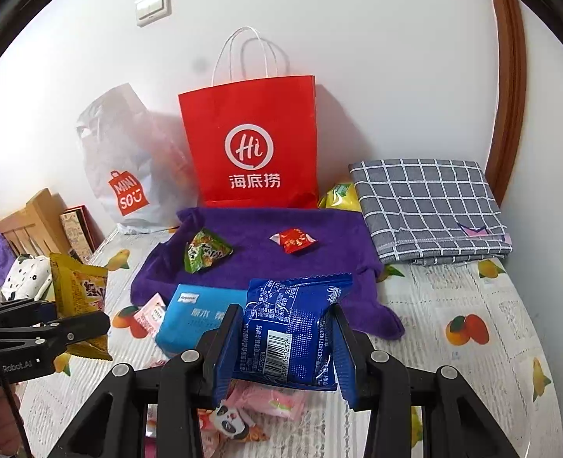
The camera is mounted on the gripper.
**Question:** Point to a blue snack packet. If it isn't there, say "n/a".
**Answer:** (292,327)

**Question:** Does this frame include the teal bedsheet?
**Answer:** no

